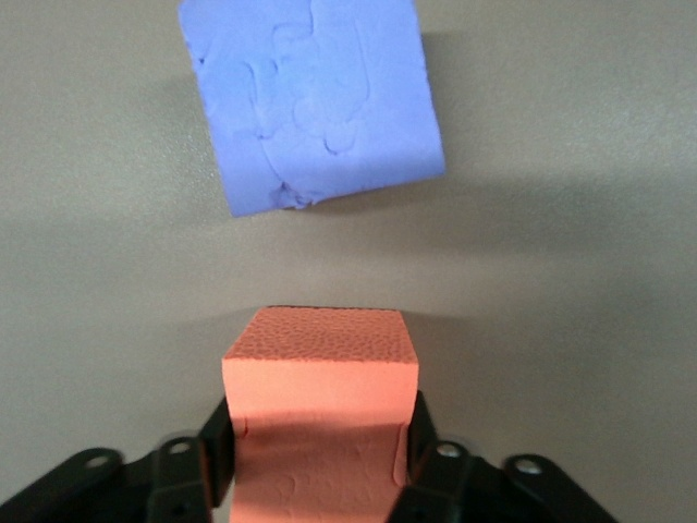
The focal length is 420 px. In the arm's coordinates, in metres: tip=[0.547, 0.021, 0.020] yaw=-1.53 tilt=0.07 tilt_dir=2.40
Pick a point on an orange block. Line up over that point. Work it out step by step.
Orange block: at (321, 398)
Spot straight below the gripper: (325, 425)
Error right in the picture ≈ 0.003 m
Error up in the picture ≈ 0.026 m
Picture right, in the arm's axes = (cos(yaw), sin(yaw)) = (cos(-1.53), sin(-1.53)) = (0.041, -0.999)
Picture up, in the arm's axes = (-sin(yaw), cos(yaw)) = (0.999, 0.041)
Move = error right * picture right + error up * picture up = 0.003 * (0.041, -0.999) + 0.026 * (0.999, 0.041) = (0.026, -0.002) m
Target = tip + move = (0.547, 0.021) + (0.026, -0.002) = (0.573, 0.019) m
Length of the move = sqrt(0.026^2 + (-0.002)^2) = 0.026 m
Lined up before the move (within 0.02 m)? 0.026 >= 0.02, so no
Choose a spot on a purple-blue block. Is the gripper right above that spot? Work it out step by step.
Purple-blue block: at (317, 98)
Spot straight below the gripper: (325, 425)
Error right in the picture ≈ 0.005 m
Error up in the picture ≈ 0.113 m
Picture right, in the arm's axes = (cos(yaw), sin(yaw)) = (cos(-1.53), sin(-1.53)) = (0.041, -0.999)
Picture up, in the arm's axes = (-sin(yaw), cos(yaw)) = (0.999, 0.041)
Move = error right * picture right + error up * picture up = 0.005 * (0.041, -0.999) + 0.113 * (0.999, 0.041) = (0.113, 0.000) m
Target = tip + move = (0.547, 0.021) + (0.113, 0.000) = (0.660, 0.021) m
Length of the move = sqrt(0.113^2 + 0.000^2) = 0.113 m
Lined up (within 0.02 m)? 0.113 >= 0.02, so no
